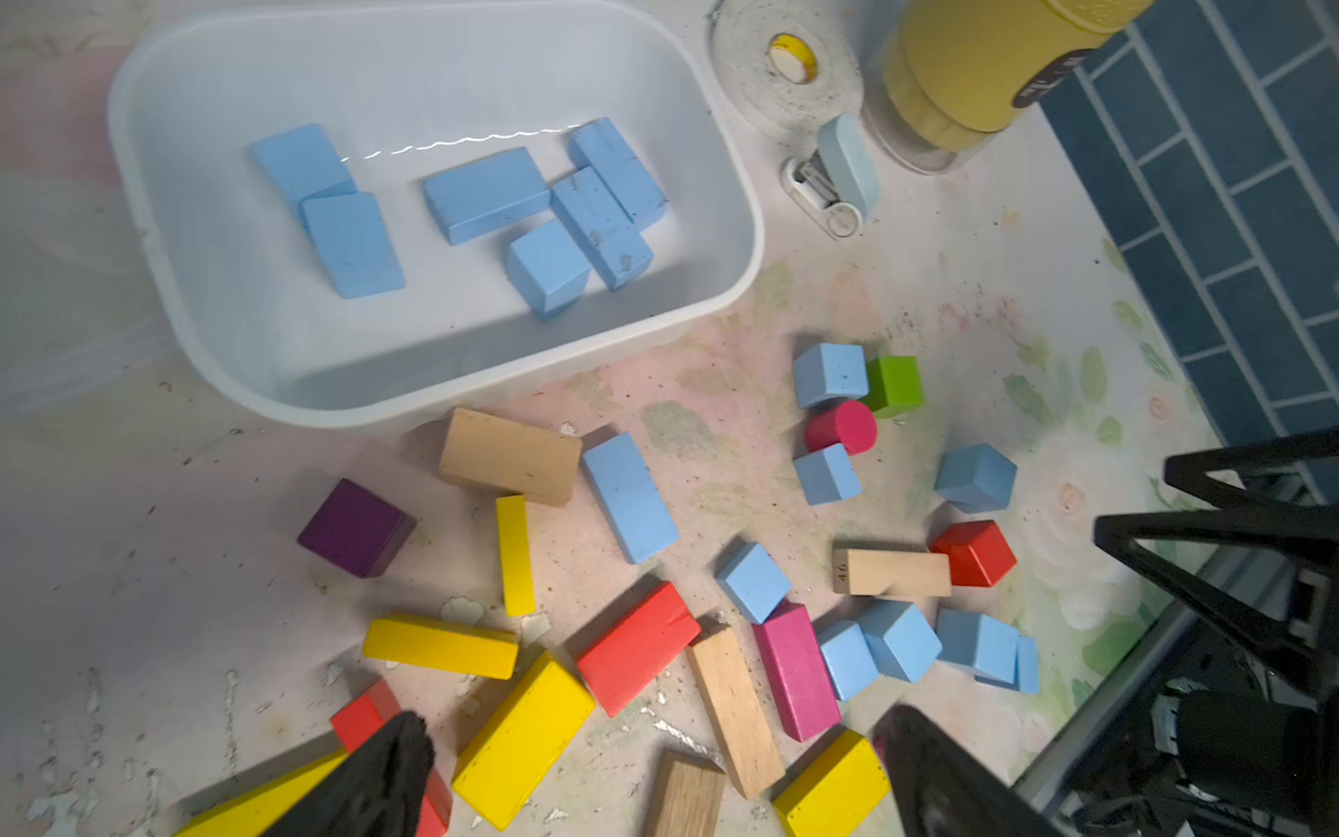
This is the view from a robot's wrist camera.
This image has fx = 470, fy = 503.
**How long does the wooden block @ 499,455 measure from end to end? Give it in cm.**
5.9 cm

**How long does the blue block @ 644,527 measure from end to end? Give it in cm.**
5.9 cm

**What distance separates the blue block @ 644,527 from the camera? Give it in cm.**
24.2 cm

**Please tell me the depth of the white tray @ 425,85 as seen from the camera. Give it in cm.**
23.0 cm

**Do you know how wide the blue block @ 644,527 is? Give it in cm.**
2.9 cm

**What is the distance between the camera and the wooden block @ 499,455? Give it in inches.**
8.4 in

